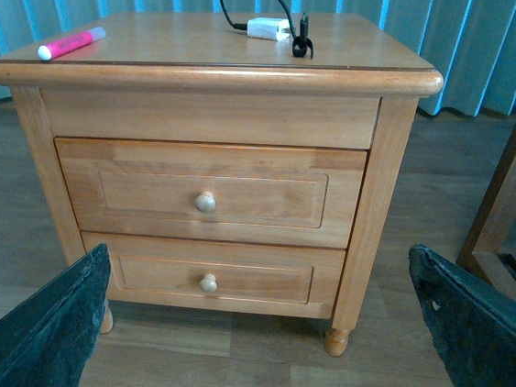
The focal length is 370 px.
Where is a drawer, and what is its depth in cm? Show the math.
Location: (292, 196)
Endpoints: (67, 186), (357, 199)
Span in the image = sqrt((357 - 67)**2 + (199 - 186)**2) = 290 px
Actual span ~ 37.0 cm
Distance = focal length * actual span / span in the image = 370 * 37.0 / 290 = 47.2 cm
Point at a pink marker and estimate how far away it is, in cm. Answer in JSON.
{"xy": [64, 45], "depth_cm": 41.6}
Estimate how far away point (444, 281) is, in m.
0.09
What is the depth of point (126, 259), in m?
0.54
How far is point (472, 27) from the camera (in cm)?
127.5
